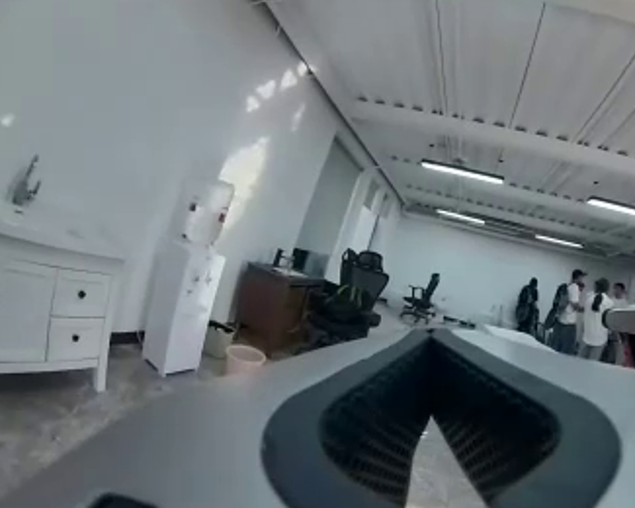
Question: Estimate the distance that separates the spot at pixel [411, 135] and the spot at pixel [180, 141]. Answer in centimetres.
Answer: Estimated: 290.9 centimetres.

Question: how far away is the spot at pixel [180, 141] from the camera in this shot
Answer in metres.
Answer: Approximately 2.071 metres.

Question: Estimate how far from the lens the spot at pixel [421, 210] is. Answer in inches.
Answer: It's roughly 203.9 inches from the lens.

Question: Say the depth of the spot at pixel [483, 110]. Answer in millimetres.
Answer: Somewhere near 2435 millimetres.

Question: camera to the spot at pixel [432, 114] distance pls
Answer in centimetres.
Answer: The camera is 291.6 centimetres from the spot at pixel [432, 114].

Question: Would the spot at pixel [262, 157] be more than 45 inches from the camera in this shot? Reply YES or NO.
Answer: YES.

